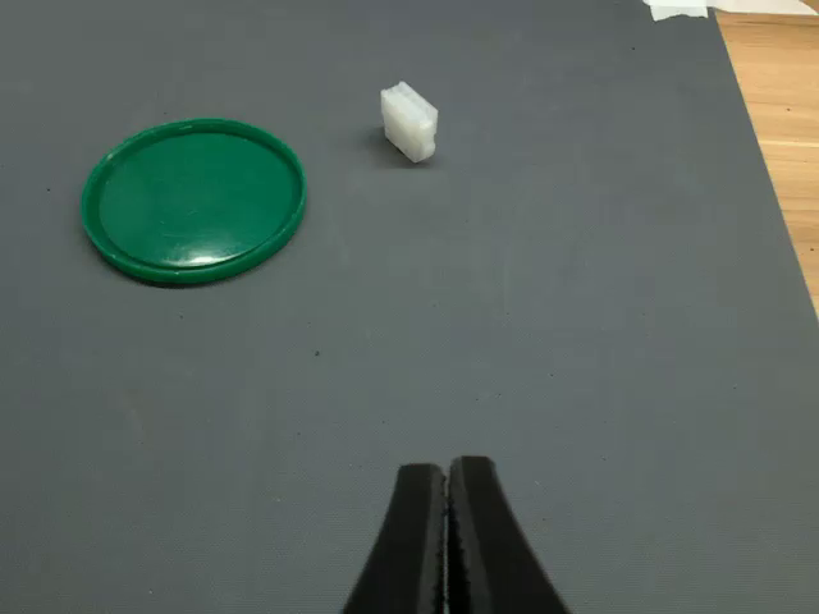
1. Compute the depth of the grey mat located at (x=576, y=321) in camera coordinates.
1) 58.7 cm 2) 29.0 cm
2
2. Compute the depth of the white terminal in camera coordinates.
1) 20.4 cm 2) 51.9 cm 3) 32.5 cm
3
3. Compute the depth of the green lid in camera coordinates.
1) 6.9 cm 2) 14.9 cm 3) 31.8 cm 4) 68.1 cm
3
